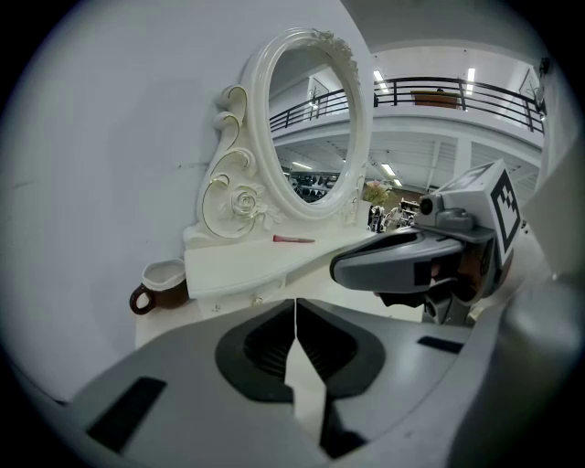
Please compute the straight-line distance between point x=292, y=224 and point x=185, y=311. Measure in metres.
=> Taking depth into account, point x=292, y=224 and point x=185, y=311 are 0.338 metres apart.
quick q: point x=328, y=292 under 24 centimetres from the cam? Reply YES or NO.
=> NO.
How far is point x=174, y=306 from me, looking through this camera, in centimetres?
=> The z-distance from the camera to point x=174, y=306 is 19.4 centimetres.
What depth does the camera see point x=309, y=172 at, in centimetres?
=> The distance between the lens and point x=309, y=172 is 397.5 centimetres.
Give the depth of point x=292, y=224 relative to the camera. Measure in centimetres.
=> From the lens, point x=292, y=224 is about 40.6 centimetres away.
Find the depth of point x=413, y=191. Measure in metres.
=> From the lens, point x=413, y=191 is about 4.544 metres away.
